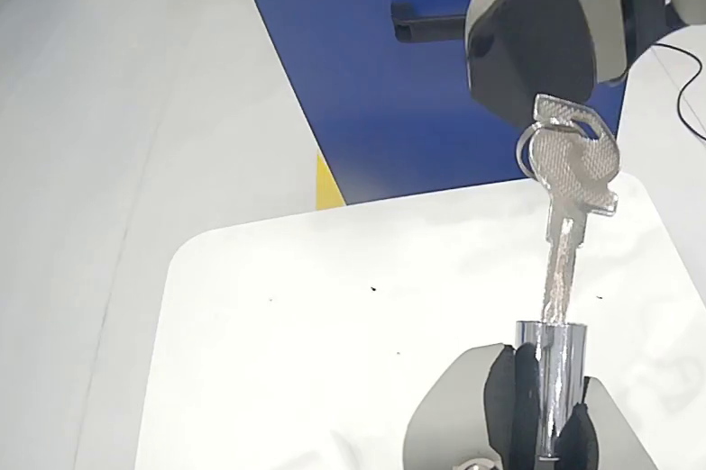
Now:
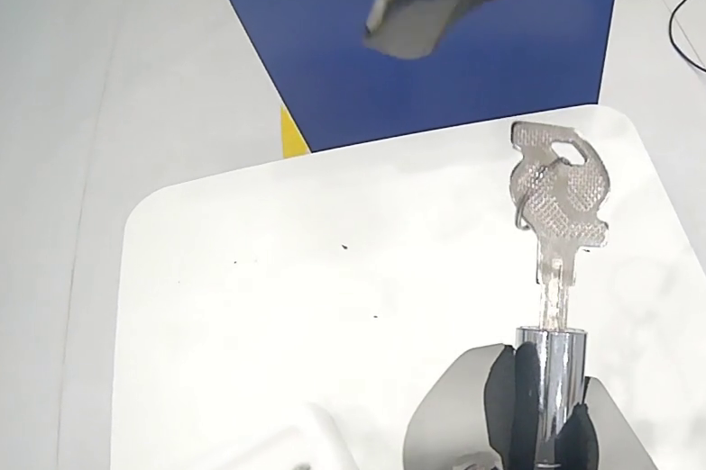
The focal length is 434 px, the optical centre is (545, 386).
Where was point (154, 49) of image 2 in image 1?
[203, 110]
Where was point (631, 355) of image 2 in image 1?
[641, 395]
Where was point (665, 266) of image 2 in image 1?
[674, 313]
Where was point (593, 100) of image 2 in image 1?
hidden
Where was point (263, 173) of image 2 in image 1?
[303, 221]
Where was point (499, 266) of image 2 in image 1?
[517, 309]
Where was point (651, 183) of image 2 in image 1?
[661, 237]
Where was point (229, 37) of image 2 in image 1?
[273, 102]
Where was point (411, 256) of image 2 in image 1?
[434, 298]
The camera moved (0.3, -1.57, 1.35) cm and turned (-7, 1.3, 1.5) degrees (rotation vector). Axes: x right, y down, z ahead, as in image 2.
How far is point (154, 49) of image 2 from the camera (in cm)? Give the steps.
Match in image 1: (203, 110)
Lens distortion: too large to triangulate
Depth ≈ 136.8 cm
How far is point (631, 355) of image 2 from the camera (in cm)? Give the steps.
Match in image 1: (641, 395)
Lens distortion: small
With the camera's turn undone = (641, 395) rotated by (7, -1.3, -1.5) degrees = (631, 340)
Disparity in y = 340 - 355 = -15 px
Pixels from centre = 340 - 386 = -46 px
Depth = (focal length * move down - pixels from centre * move ahead) / disparity = (434 * (-1.57) - (-46) * 1.35) / (-15) = (-681.38 - (-62.1)) / (-15) = -619.28 / (-15) = 41.3 cm
